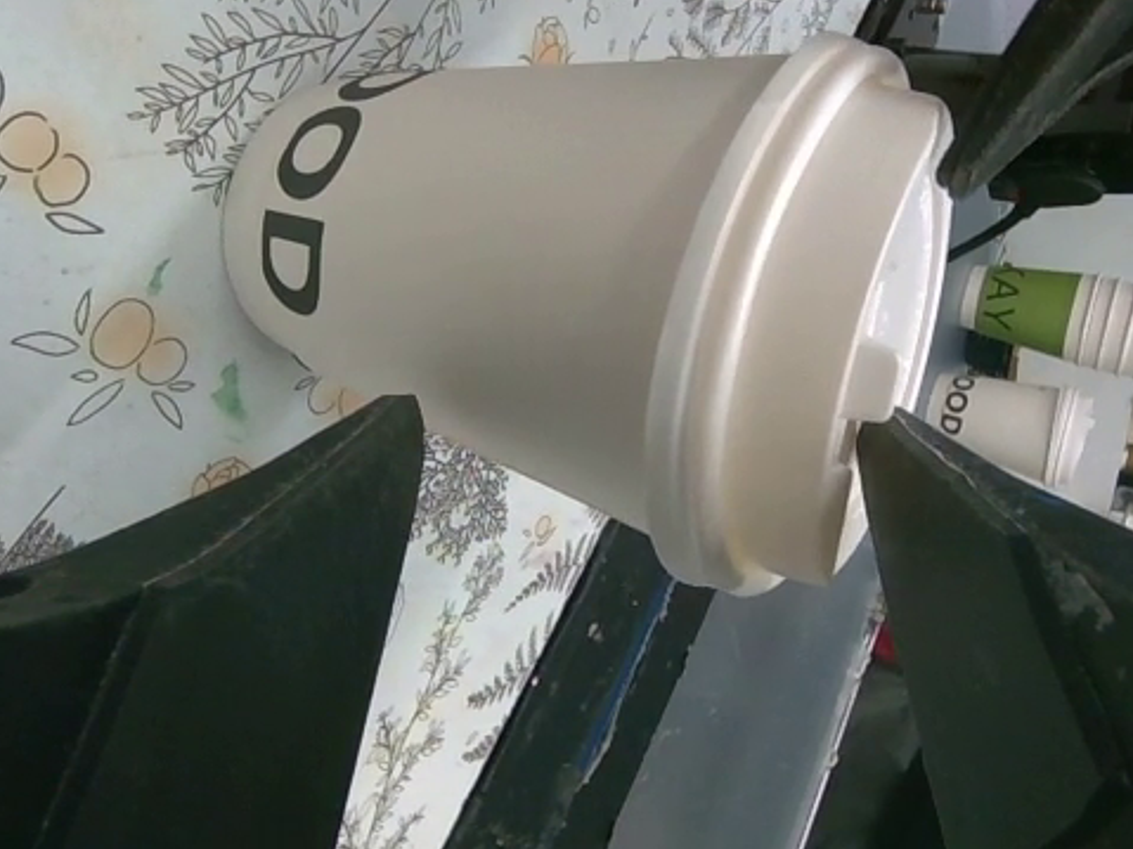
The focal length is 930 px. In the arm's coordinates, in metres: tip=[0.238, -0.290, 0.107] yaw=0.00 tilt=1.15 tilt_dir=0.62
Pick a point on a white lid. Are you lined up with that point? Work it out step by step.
White lid: at (805, 299)
Going straight down, the gripper lands at: (265, 329)
Offset right in the picture ≈ -0.012 m, ignoring height (the point only appears right of the landing spot because of the viewpoint)
Offset up in the picture ≈ 0.029 m
Picture right, in the arm's axes = (cos(yaw), sin(yaw)) = (cos(0.00), sin(0.00)) = (1.000, 0.000)
Picture up, in the arm's axes = (-sin(yaw), cos(yaw)) = (0.000, 1.000)
Move = offset right · picture right + offset up · picture up = -0.012 · (1.000, 0.000) + 0.029 · (0.000, 1.000) = (-0.012, 0.029) m
Goal = tip + move = (0.238, -0.290) + (-0.012, 0.029) = (0.226, -0.261) m
Length of the move = √((-0.012)² + 0.029²) = 0.031 m
Lined up (within 0.02 m)? 0.031 ≥ 0.02, so no
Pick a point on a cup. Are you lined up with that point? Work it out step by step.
Cup: at (649, 282)
Going straight down, the gripper lands at: (265, 329)
Offset right in the picture ≈ -0.015 m, ignoring height (the point only appears right of the landing spot because of the viewpoint)
Offset up in the picture ≈ 0.029 m
Picture right, in the arm's axes = (cos(yaw), sin(yaw)) = (cos(0.00), sin(0.00)) = (1.000, 0.000)
Picture up, in the arm's axes = (-sin(yaw), cos(yaw)) = (0.000, 1.000)
Move = offset right · picture right + offset up · picture up = -0.015 · (1.000, 0.000) + 0.029 · (0.000, 1.000) = (-0.015, 0.029) m
Goal = tip + move = (0.238, -0.290) + (-0.015, 0.029) = (0.223, -0.261) m
Length of the move = √((-0.015)² + 0.029²) = 0.033 m
Lined up (within 0.02 m)? 0.033 ≥ 0.02, so no
